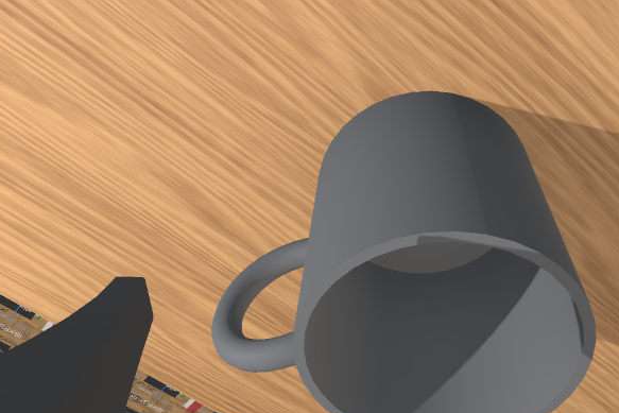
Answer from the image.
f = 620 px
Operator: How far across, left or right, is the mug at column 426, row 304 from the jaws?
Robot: That's 1.8 centimetres right.
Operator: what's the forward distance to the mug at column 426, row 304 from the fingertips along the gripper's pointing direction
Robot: Roughly 9.2 centimetres.
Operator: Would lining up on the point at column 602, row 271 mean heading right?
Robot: yes
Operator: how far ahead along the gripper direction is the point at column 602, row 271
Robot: Approximately 11.3 centimetres.
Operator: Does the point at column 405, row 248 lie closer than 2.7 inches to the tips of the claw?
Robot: no
